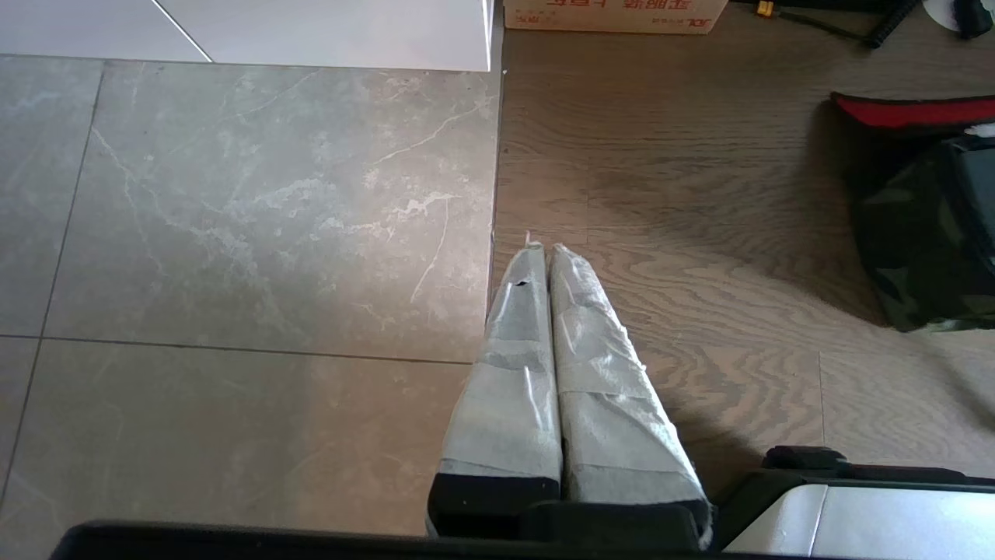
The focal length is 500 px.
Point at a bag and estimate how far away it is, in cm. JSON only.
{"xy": [926, 234], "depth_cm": 57.7}
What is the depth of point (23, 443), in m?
0.68
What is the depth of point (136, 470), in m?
0.66
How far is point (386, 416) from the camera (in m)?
0.65
